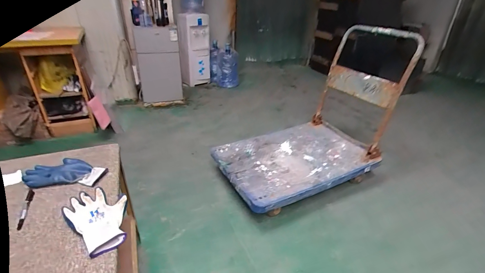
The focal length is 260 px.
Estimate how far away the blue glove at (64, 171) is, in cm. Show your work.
Endpoints: (22, 174), (108, 170)
Actual size ≈ 25.9 cm
Apparent size = √((108 − 22)² + (174 − 170)²) = 86 px
Depth = focal length × actual size / apparent size = 260 × 25.9 / 86 = 78.3 cm
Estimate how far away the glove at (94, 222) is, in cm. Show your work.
Endpoints: (96, 187), (96, 256)
Actual size ≈ 17.3 cm
Apparent size = 256 − 187 = 69 px
Depth = focal length × actual size / apparent size = 260 × 17.3 / 69 = 65.2 cm
